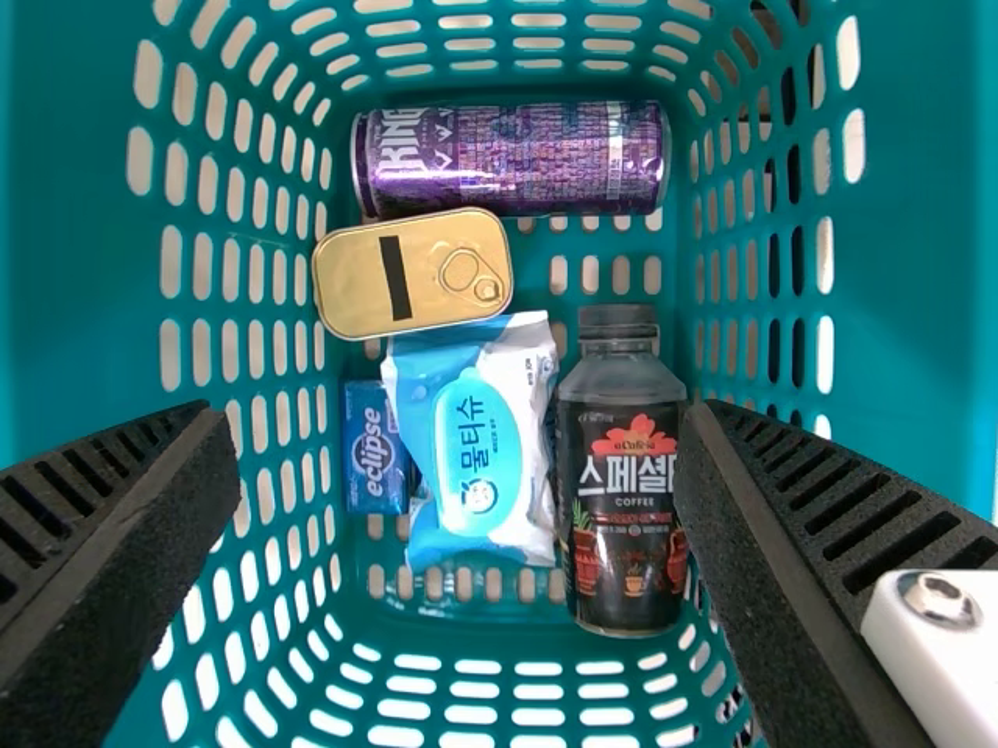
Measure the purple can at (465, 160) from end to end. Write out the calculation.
Physical size ≈ 15.3 cm
Edges: (353, 163), (669, 157)
Apparent size = √((669 - 353)² + (163 - 157)²) = 316 px
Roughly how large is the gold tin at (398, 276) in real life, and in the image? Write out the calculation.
Physical size ≈ 10.1 cm
Edges: (315, 290), (509, 258)
Apparent size = √((509 - 315)² + (290 - 258)²) = 197 px
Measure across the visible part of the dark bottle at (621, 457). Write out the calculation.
Physical size ≈ 16.2 cm
Edges: (620, 304), (623, 634)
Apparent size = √((623 - 620)² + (634 - 304)²) = 330 px
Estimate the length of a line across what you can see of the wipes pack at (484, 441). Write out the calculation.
Physical size ≈ 7.2 cm
Edges: (406, 446), (547, 438)
Apparent size = √((547 - 406)² + (446 - 438)²) = 141 px
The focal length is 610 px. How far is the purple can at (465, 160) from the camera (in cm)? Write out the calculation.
Distance = focal length × physical size / apparent size = 610 × 15.3 / 316 = 29.5 cm
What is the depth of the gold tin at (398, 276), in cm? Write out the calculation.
Distance = focal length × physical size / apparent size = 610 × 10.1 / 197 = 31.3 cm
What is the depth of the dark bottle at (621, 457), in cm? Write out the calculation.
Distance = focal length × physical size / apparent size = 610 × 16.2 / 330 = 29.9 cm
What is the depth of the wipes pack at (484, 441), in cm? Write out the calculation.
Distance = focal length × physical size / apparent size = 610 × 7.2 / 141 = 31.1 cm
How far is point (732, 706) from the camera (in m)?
0.269
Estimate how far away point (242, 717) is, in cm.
25.6
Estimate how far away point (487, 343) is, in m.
0.319
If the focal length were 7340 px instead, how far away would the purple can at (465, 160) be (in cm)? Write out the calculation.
Distance = focal length × physical size / apparent size = 7340 × 15.3 / 316 = 355.4 cm
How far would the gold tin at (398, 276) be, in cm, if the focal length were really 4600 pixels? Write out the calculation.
Distance = focal length × physical size / apparent size = 4600 × 10.1 / 197 = 235.8 cm
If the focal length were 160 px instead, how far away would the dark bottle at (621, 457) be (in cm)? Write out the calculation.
Distance = focal length × physical size / apparent size = 160 × 16.2 / 330 = 7.9 cm
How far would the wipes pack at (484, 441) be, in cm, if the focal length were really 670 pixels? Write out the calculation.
Distance = focal length × physical size / apparent size = 670 × 7.2 / 141 = 34.2 cm
